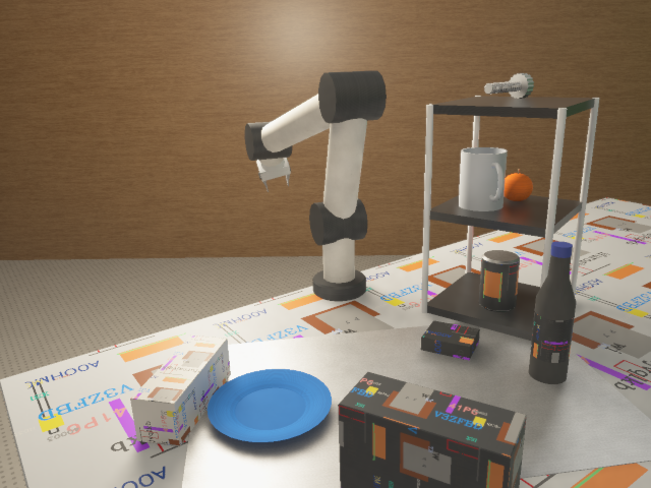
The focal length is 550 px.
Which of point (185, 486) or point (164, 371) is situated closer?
point (185, 486)

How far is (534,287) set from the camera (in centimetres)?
123.2

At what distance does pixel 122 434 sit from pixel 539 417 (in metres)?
0.617

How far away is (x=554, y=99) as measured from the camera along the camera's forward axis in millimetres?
1066

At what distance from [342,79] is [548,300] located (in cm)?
52.8

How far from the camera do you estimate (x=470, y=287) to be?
1.243m

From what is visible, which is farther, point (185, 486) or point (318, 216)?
point (318, 216)

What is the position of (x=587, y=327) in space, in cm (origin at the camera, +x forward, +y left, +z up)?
(108.4, -51.3, -16.4)

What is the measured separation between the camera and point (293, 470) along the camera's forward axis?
733mm

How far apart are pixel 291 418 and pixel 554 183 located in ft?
1.889

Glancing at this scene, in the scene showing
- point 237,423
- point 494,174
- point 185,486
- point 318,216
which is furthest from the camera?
point 318,216

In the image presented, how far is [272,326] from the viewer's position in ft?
3.702

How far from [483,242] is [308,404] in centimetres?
90.6

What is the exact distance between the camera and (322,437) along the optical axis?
79.4 centimetres

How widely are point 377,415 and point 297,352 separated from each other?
547 mm

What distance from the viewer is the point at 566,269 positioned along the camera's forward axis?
85.4cm

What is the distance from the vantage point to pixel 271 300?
1.252 meters

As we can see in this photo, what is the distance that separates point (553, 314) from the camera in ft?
2.837

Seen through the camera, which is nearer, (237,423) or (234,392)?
(237,423)

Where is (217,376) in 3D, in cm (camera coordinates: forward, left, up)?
(90.0, 17.6, -21.6)

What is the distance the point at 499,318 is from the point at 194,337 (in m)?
0.586

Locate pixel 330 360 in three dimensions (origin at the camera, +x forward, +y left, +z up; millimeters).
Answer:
(995, -8, -209)

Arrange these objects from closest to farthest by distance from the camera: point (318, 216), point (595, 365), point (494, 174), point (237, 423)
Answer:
point (237, 423)
point (595, 365)
point (494, 174)
point (318, 216)
